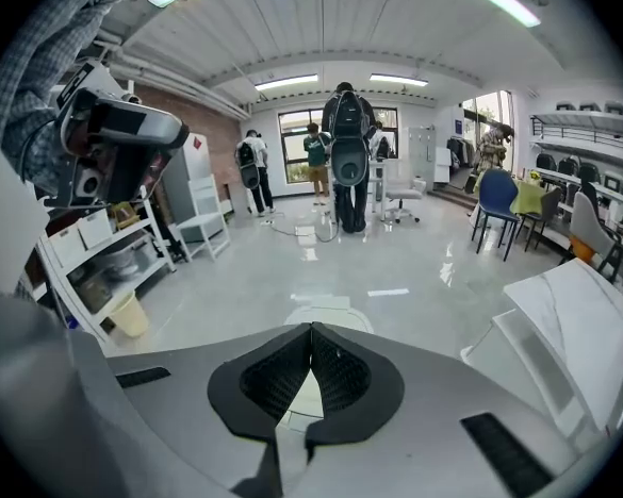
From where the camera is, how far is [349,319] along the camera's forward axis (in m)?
0.38

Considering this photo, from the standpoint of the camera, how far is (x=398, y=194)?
1.88 metres

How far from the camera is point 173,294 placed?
108.8 cm

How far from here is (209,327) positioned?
811 mm

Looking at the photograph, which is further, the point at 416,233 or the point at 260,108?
the point at 260,108

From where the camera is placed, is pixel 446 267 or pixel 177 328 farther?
pixel 446 267

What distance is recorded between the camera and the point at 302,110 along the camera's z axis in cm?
368.6

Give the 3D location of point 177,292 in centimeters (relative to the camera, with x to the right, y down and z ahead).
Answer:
(-114.2, 36.9, 111.8)

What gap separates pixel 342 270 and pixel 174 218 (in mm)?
2450

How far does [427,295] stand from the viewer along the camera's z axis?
0.86 meters

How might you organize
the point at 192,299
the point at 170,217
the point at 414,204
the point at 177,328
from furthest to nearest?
the point at 414,204
the point at 170,217
the point at 192,299
the point at 177,328

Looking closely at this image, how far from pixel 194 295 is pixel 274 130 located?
464.4 cm

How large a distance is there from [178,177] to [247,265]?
5.376 ft

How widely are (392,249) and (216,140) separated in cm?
401.5

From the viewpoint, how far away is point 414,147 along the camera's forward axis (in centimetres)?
340.2

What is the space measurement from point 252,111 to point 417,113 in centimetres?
464.4

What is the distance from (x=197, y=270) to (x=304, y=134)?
4477 mm

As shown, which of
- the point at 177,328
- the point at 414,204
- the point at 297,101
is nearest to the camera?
the point at 177,328

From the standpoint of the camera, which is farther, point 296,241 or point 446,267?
point 296,241

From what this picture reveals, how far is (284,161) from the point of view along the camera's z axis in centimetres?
436.3

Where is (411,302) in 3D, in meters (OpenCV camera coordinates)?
(0.593, 0.320, 0.840)

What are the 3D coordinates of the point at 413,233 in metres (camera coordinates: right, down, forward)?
(1.182, -0.178, 1.677)

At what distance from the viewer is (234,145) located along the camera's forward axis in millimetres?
3625
